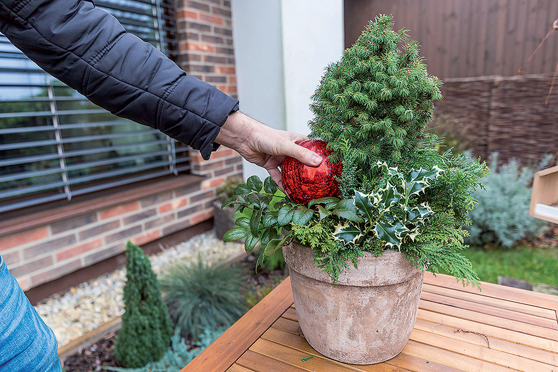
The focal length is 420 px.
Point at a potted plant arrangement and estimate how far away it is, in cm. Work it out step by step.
Location: (366, 202)
Opposite edges: (342, 360), (390, 15)
Span in the image = √((390 - 342)² + (360 - 15)²) = 348 px
Actual span ≈ 55.7 cm
Distance from the camera = focal length · actual span / span in the image = 420 · 55.7 / 348 = 67.2 cm
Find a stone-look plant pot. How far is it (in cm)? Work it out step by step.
Location: (356, 305)
Opposite edges: (292, 291), (415, 318)
Span in the image = √((415 - 292)² + (318 - 291)²) = 126 px
Actual span ≈ 20.0 cm
Distance from the camera = focal length · actual span / span in the image = 420 · 20.0 / 126 = 66.7 cm
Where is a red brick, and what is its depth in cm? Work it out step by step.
Location: (56, 272)
Opposite edges: (31, 282), (81, 263)
Span in the image = √((81 - 31)² + (282 - 263)²) = 53 px
Actual span ≈ 19.0 cm
Distance from the camera = focal length · actual span / span in the image = 420 · 19.0 / 53 = 150.6 cm
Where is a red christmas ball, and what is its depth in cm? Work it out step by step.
Location: (310, 176)
Opposite edges: (286, 191), (339, 162)
Span in the image = √((339 - 286)² + (191 - 162)²) = 60 px
Actual span ≈ 10.2 cm
Distance from the camera = focal length · actual span / span in the image = 420 · 10.2 / 60 = 71.4 cm
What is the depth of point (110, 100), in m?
0.683
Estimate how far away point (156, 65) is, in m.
0.687
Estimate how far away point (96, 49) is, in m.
0.647
